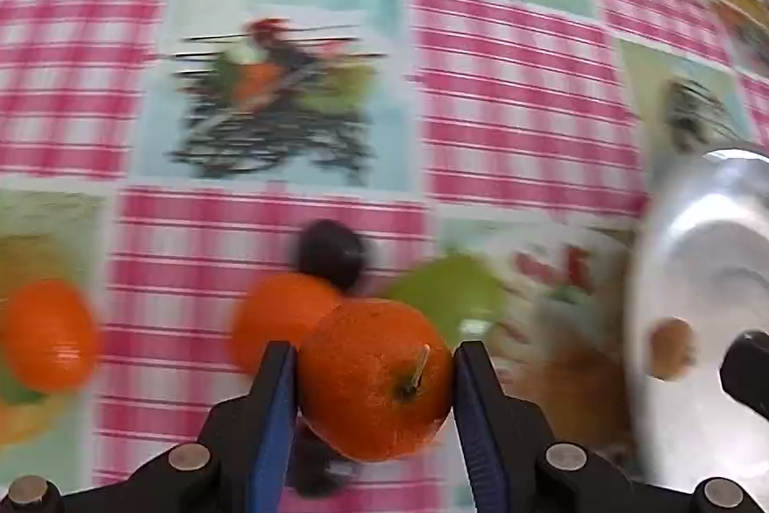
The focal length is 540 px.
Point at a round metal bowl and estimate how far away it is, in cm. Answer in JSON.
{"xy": [740, 247], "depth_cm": 25.2}
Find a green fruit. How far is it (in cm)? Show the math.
Pixel: (458, 291)
Edges: (417, 266), (492, 326)
Size in the image = √((492 - 417)² + (326 - 266)²) = 96 px
Physical size ≈ 3.2 cm
Depth = focal length · physical size / size in the image = 540 · 3.2 / 96 = 18.0 cm
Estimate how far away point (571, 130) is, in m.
0.253
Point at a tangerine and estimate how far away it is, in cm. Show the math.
Pixel: (282, 307)
Edges: (234, 360), (314, 277)
Size in the image = √((314 - 234)² + (360 - 277)²) = 115 px
Physical size ≈ 3.6 cm
Depth = focal length · physical size / size in the image = 540 · 3.6 / 115 = 16.9 cm
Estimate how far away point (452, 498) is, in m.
0.176
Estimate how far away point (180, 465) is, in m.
0.076
